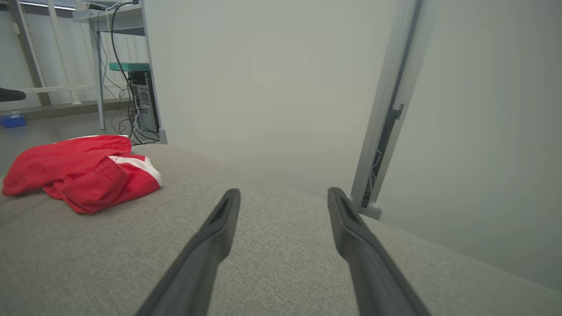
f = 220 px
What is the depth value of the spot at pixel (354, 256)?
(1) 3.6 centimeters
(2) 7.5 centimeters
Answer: 2
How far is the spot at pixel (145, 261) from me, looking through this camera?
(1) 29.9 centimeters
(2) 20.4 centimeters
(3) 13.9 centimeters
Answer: 2
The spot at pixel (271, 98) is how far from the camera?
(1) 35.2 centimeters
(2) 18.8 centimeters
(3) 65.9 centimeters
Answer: 3
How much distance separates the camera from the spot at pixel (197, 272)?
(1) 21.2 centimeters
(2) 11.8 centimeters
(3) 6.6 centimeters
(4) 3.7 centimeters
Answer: 3
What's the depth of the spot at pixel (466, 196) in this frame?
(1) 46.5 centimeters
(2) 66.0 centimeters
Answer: 1
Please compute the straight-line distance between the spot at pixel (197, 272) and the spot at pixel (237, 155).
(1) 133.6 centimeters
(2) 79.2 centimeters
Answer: 2
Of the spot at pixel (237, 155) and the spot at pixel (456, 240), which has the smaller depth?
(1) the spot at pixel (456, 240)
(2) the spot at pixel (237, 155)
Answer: 1
